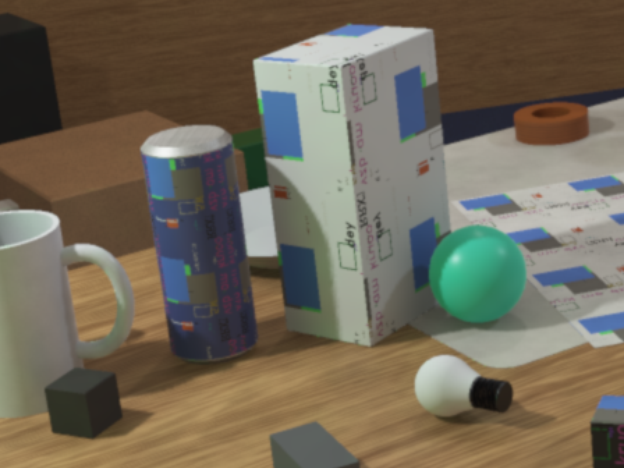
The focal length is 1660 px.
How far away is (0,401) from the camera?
0.939 metres

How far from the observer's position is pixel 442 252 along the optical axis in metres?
0.977

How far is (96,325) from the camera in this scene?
1063 mm

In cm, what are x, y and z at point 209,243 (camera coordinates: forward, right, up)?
(95.4, -5.9, -0.5)

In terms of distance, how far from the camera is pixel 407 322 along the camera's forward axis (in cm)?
100.4

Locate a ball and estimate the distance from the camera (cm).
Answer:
(478, 273), 96.1 cm

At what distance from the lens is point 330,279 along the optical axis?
3.214ft

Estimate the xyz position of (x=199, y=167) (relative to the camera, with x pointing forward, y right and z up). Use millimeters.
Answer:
(939, -63, 37)

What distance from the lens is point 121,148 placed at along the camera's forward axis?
9.357 ft

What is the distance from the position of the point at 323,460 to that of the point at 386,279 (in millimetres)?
205

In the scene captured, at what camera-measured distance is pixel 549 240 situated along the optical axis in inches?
43.94

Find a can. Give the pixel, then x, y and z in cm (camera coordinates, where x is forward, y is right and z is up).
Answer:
(199, 244), at (95.3, -6.4, -0.6)

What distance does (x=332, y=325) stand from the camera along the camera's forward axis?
0.991m

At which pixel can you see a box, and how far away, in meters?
[354,178], 0.945 meters
